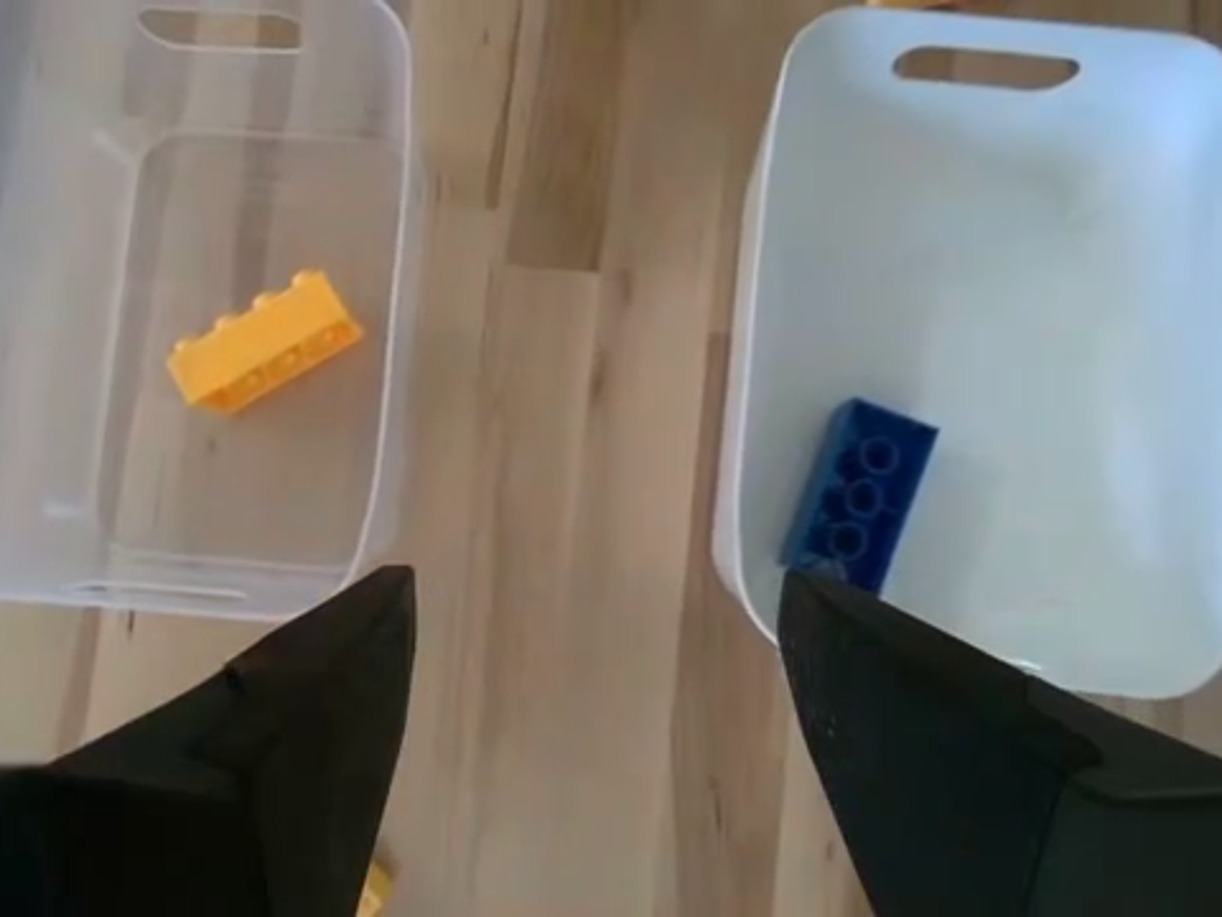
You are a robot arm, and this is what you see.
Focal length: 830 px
From the lens, the yellow block located at [260, 342] is about twenty-nine centimetres away.
The real-world width of the yellow block located at [260, 342] is close to three centimetres.
The overall length of the yellow block located at [260, 342] works out to seven centimetres.
The 3D distance between the blue block located at [856, 490] and the yellow block located at [260, 342] comes to twenty-two centimetres.
